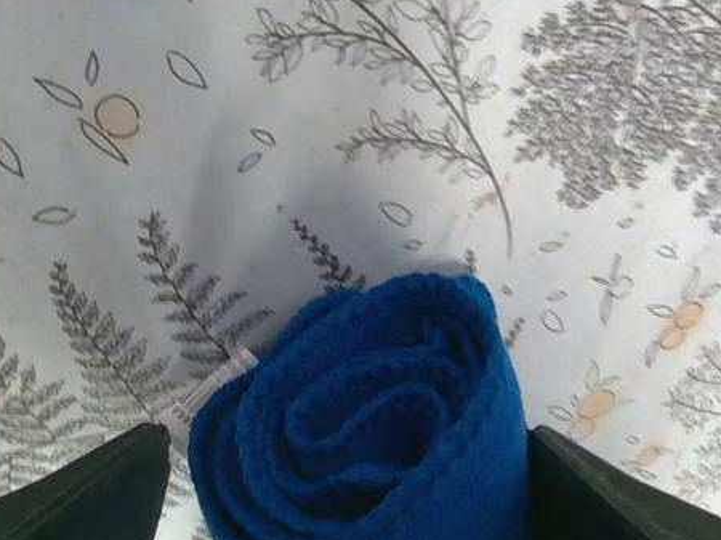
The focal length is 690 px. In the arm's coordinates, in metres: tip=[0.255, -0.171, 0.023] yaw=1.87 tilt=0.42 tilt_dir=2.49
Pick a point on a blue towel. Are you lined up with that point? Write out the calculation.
Blue towel: pixel (359, 443)
Going straight down, the gripper lands at: (343, 440)
Gap right in the image ≈ 0.001 m
Gap up in the image ≈ 0.005 m
Image right, in the arm's axes = (cos(yaw), sin(yaw)) = (cos(1.87), sin(1.87)) = (-0.295, 0.956)
Image up, in the arm's axes = (-sin(yaw), cos(yaw)) = (-0.956, -0.295)
Move = gap right × image right + gap up × image up = 0.001 × (-0.295, 0.956) + 0.005 × (-0.956, -0.295) = (-0.005, -0.001) m
New position = tip + move = (0.255, -0.171) + (-0.005, -0.001) = (0.250, -0.172) m
Length of the move = √((-0.005)² + (-0.001)²) = 0.005 m
Lined up (within 0.02 m)? 0.005 < 0.02, so yes
